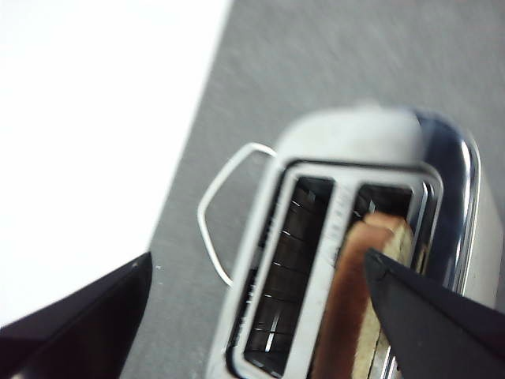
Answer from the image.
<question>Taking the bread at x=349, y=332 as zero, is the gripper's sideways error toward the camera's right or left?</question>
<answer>Left.</answer>
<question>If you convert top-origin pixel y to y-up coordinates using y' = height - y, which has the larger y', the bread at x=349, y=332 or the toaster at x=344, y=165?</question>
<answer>The toaster.</answer>
